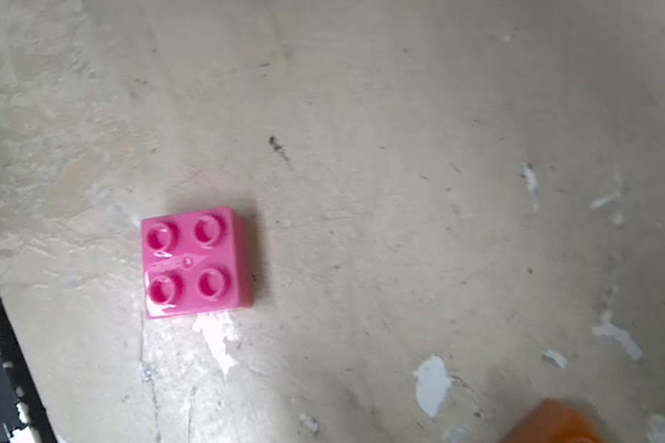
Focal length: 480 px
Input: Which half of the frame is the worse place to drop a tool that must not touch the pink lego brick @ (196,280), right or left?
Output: Left.
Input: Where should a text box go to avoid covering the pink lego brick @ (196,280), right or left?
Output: Right.
